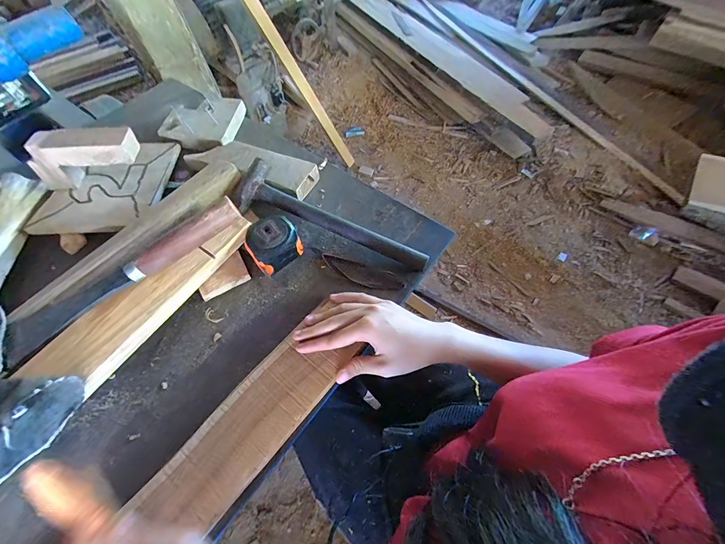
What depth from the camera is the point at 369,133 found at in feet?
5.637

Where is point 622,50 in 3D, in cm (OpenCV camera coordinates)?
(146.4, -125.1, 184.4)

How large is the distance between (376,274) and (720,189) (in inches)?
49.53

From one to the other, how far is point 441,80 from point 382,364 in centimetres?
174.6

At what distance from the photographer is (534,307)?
3.939 feet

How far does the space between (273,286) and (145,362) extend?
0.532 feet

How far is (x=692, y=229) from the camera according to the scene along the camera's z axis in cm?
131.2

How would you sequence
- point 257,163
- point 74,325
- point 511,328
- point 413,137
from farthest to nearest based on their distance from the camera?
point 413,137, point 511,328, point 257,163, point 74,325

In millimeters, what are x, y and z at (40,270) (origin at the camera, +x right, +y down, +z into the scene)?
(-423, -2, 431)

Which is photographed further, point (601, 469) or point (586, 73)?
point (586, 73)

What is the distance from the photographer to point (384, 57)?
1.866 m

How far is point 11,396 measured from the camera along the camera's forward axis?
0.930ft

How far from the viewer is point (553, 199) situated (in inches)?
57.96

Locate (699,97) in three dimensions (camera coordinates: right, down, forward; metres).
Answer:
(1.868, -0.966, 1.813)

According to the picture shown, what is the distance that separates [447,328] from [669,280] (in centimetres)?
136.9

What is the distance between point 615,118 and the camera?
174.9 cm

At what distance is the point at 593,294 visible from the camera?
1220 mm

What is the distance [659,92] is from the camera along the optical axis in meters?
1.837

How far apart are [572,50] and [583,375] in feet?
8.289

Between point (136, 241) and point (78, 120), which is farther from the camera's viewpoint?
point (78, 120)

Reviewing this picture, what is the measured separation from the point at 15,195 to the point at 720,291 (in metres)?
1.900

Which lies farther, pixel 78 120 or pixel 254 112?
pixel 254 112

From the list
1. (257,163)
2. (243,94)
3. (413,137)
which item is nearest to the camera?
(257,163)
